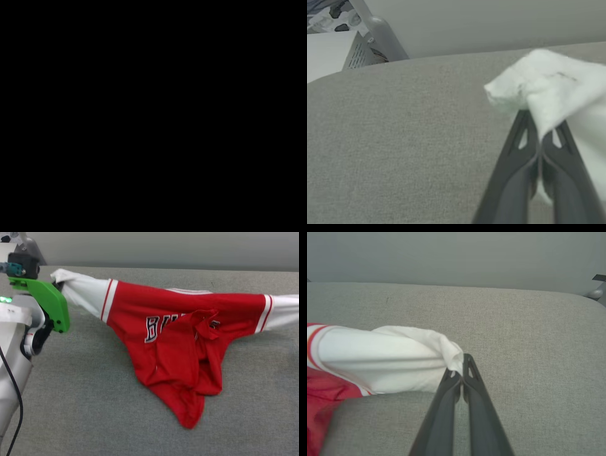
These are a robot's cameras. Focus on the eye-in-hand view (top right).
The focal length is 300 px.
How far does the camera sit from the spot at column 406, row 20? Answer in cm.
64.6 centimetres

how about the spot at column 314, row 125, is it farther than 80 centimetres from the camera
no

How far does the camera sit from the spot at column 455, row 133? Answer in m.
0.320 metres

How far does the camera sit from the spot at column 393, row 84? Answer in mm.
394 millimetres

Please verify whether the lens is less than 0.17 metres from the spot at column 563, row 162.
yes

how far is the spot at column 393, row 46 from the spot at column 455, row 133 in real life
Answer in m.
0.457 metres

